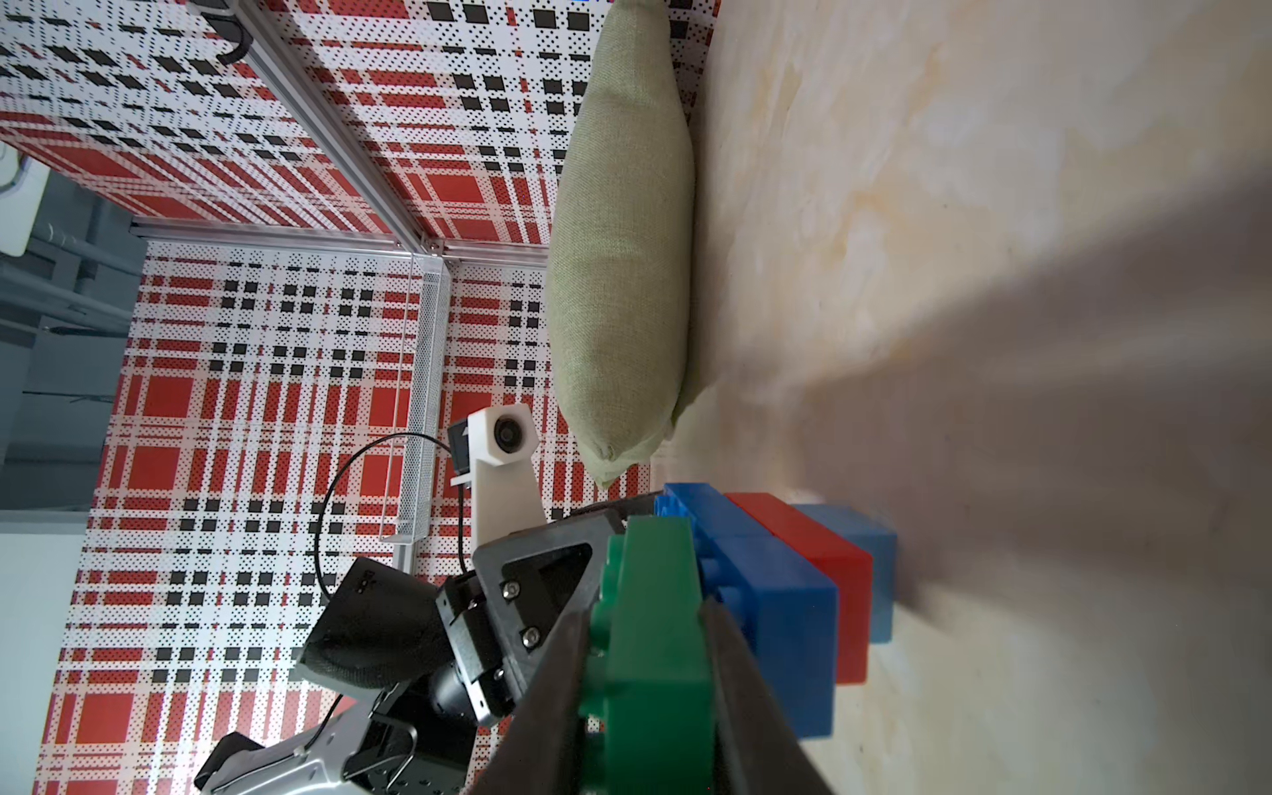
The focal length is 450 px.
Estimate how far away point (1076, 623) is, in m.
0.085
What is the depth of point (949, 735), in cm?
11.4
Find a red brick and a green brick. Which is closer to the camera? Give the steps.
Red brick: pixel (819, 557), depth ≈ 11.4 cm
Green brick: pixel (653, 620), depth ≈ 8.3 cm
Depths: 8.3 < 11.4
Closer: green brick
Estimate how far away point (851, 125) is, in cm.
17.1
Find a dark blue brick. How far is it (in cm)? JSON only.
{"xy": [770, 606], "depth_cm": 9.4}
